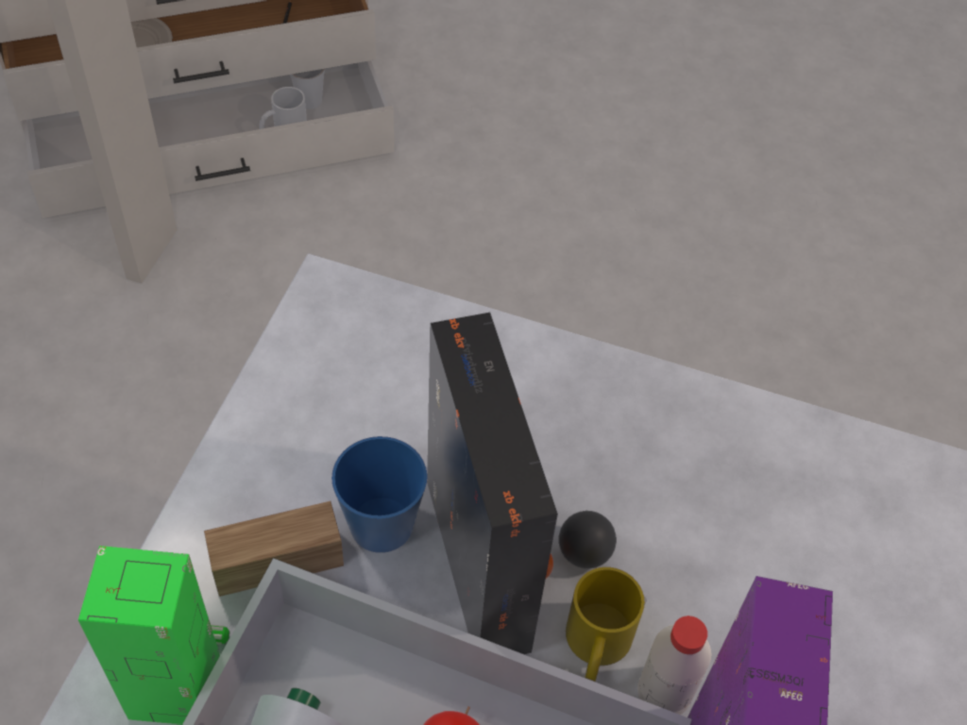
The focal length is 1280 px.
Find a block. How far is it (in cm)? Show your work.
Location: (272, 540)
Endpoints: (210, 563), (338, 532)
Size in pixels = sqrt((338 - 210)**2 + (563 - 532)**2) = 132 px
Real size ~ 12.1 cm
Depth = focal length * real size / size in pixels = 1280 * 12.1 / 132 = 117.3 cm
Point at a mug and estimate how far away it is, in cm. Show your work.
Location: (604, 609)
Endpoints: (587, 664), (619, 569)
Size in pixels = sqrt((619 - 587)**2 + (664 - 569)**2) = 100 px
Real size ~ 9.3 cm
Depth = focal length * real size / size in pixels = 1280 * 9.3 / 100 = 119.0 cm
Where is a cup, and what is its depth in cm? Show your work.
Location: (380, 491)
Endpoints: (358, 544), (391, 438)
Size in pixels = sqrt((391 - 358)**2 + (544 - 438)**2) = 111 px
Real size ~ 10.9 cm
Depth = focal length * real size / size in pixels = 1280 * 10.9 / 111 = 125.7 cm
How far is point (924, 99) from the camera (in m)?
2.872
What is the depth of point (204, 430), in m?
2.276
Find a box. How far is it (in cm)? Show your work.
Location: (149, 631)
Endpoints: (93, 649), (207, 614)
Size in pixels = sqrt((207 - 93)**2 + (649 - 614)**2) = 119 px
Real size ~ 10.1 cm
Depth = focal length * real size / size in pixels = 1280 * 10.1 / 119 = 108.6 cm
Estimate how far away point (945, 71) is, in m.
2.931
